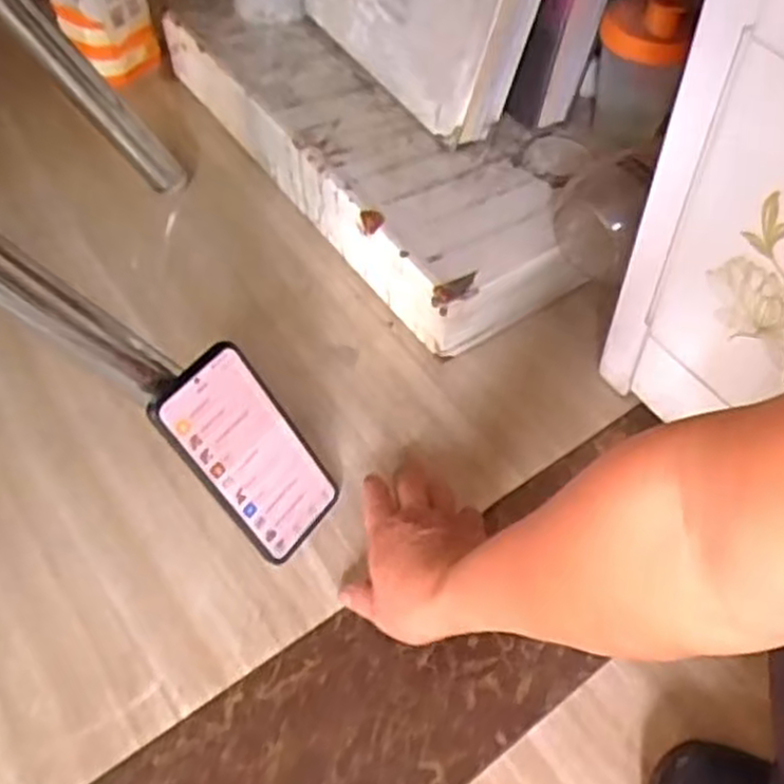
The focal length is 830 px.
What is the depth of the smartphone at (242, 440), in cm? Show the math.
Edge pixels: (181, 372), (314, 531)
Physical size parallel to the image plane ~ 15.2 cm
Apparent size = sqrt((314 - 181)**2 + (531 - 372)**2) = 207 px
Distance = focal length * physical size / apparent size = 830 * 15.2 / 207 = 60.9 cm
